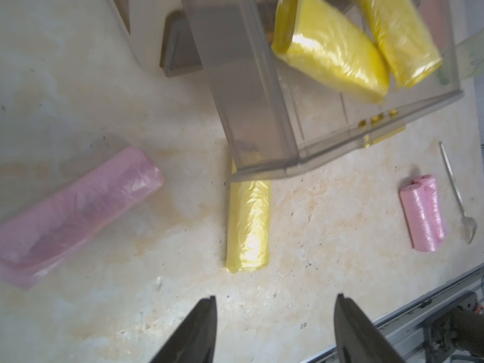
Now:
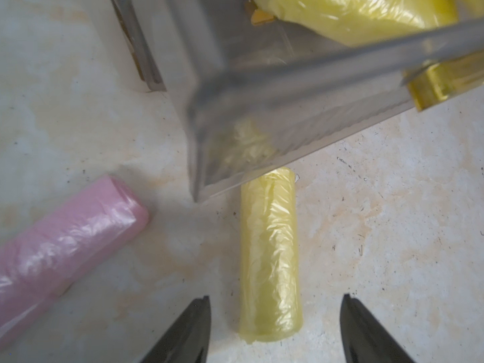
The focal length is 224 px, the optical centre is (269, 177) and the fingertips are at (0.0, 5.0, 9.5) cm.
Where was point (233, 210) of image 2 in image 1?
[223, 181]
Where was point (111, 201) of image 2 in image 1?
[144, 169]
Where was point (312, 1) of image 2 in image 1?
[309, 61]
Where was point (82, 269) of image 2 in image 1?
[118, 216]
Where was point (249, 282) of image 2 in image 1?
[237, 234]
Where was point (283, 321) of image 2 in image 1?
[256, 261]
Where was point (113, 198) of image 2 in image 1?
[145, 166]
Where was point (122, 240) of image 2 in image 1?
[146, 197]
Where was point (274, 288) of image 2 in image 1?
[254, 239]
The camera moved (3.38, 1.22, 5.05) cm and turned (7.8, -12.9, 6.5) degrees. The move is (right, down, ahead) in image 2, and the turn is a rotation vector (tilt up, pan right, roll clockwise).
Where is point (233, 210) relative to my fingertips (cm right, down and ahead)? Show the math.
Match in image 1: (223, 181)
Lens distortion: small
Corrected for the turn = (223, 181) rotated by (-7.8, 12.9, -6.5) degrees = (276, 214)
Disparity in x = 276 - 233 = 43 px
Pixels from centre = 276 - 269 = 7 px
Depth = (focal length · move right - pixels from centre · move ahead) / disparity = (224 · 3.38 - 7 · 5.05) / 43 = (757.12 - 35.35) / 43 = 721.77 / 43 = 16.8 cm
Right of the camera ≈ -2.7 cm
Down from the camera ≈ 2.3 cm
From the fingertips = (right, down, depth) - fingertips = (-2.7, 2.3, 16.8) - (0.0, 5.0, 9.5) = (-2.7, -2.7, 7.3) cm
Between the fingers? no
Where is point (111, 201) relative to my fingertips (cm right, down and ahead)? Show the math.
Match in image 1: (144, 169)
Lens distortion: small
Corrected for the turn = (144, 169) rotated by (-7.8, 12.9, -6.5) degrees = (204, 209)
Disparity in x = 204 - 111 = 93 px
Pixels from centre = 204 - 269 = -65 px
Depth = (focal length · move right - pixels from centre · move ahead) / disparity = (224 · 3.38 - (-65) · 5.05) / 93 = (757.12 - (-328.25)) / 93 = 1085.37 / 93 = 11.7 cm
Right of the camera = (x - centre x) · depth / focal length = (111 - 269) · 11.7 / 224 = -8.3 cm
Down from the camera = (y - centre y) · depth / focal length = (201 - 177) · 11.7 / 224 = 1.3 cm
From the fingertips = (right, down, depth) - fingertips = (-8.3, 1.3, 11.7) - (0.0, 5.0, 9.5) = (-8.3, -3.7, 2.2) cm
Between the fingers? no
